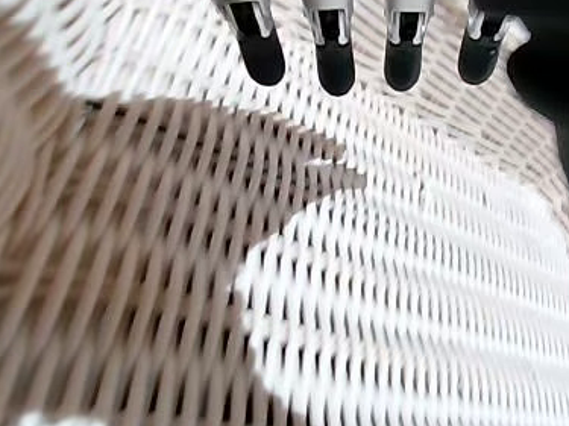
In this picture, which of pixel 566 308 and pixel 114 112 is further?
pixel 566 308

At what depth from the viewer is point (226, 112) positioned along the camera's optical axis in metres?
0.169

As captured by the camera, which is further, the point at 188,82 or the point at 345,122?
the point at 345,122

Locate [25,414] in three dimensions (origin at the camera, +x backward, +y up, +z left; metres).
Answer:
(-0.092, -0.036, 0.046)

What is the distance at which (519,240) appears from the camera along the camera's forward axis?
0.793 ft

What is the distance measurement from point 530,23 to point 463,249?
0.171 metres

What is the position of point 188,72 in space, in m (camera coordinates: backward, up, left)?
(-0.168, 0.048, 0.032)

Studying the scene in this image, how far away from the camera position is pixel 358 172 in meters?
0.196

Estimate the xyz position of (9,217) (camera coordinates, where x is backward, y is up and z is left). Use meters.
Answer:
(-0.109, -0.001, 0.057)

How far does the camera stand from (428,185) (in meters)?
0.220

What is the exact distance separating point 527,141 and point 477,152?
0.030 meters

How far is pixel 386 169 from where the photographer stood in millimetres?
208

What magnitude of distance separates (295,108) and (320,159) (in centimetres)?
2.4

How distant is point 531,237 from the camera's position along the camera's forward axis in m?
0.250

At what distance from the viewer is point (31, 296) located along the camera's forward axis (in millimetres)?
103

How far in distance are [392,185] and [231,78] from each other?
8.0cm

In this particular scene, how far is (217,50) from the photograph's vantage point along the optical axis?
183 millimetres

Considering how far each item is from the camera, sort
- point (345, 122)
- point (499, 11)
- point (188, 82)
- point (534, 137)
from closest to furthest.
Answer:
1. point (499, 11)
2. point (188, 82)
3. point (345, 122)
4. point (534, 137)

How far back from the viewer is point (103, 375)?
0.333 ft

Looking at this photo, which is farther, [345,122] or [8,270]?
[345,122]

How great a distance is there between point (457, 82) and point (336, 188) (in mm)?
100

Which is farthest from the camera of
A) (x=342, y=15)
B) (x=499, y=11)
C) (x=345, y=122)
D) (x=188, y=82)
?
(x=345, y=122)
